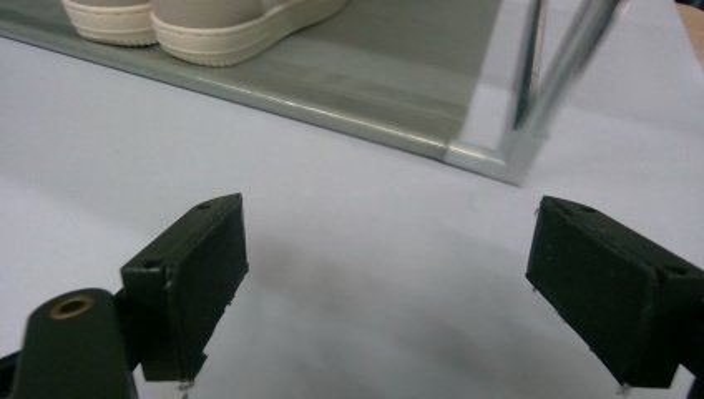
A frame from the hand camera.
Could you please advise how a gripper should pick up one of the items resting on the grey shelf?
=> Grip it gently but firmly by its sides or upper edge, and lift it clear of the shelf without knocking the one beside it.
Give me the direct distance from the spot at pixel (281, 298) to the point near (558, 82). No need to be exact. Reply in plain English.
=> Approximately 0.12 meters.
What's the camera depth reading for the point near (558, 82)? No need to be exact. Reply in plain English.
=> I'd say 0.12 meters.
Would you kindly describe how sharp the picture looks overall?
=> The picture is somewhat soft and grainy, with noticeable blur around the metal frame at the upper right.
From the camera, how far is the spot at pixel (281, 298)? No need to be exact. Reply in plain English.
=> About 0.12 meters.
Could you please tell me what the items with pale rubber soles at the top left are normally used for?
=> Wearing on the feet
